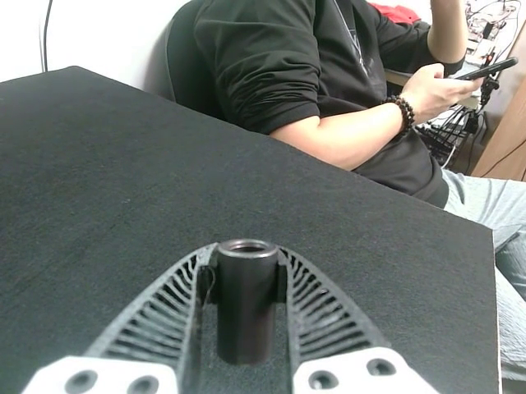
Input: For my lab report, what is the width of the black sleeve?
Output: 2.1 cm.
Input: Say the depth of the black sleeve.
Output: 12.1 cm.
Input: How long is the black sleeve please?
Output: 4.2 cm.
